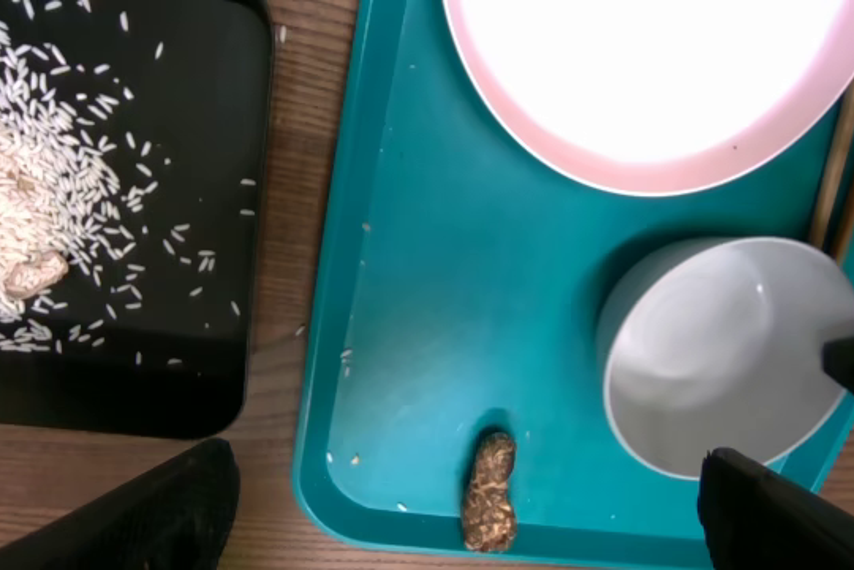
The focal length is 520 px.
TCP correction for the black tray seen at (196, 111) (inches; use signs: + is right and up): (-4.4, 1.7)
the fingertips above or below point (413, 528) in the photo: above
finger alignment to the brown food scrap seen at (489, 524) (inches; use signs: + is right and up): (0.4, -6.2)
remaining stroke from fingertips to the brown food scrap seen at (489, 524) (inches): 4.6
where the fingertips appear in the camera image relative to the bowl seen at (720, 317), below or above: below
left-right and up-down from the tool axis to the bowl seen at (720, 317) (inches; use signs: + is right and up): (5.1, -2.3)
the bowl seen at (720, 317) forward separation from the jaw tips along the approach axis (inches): 6.3
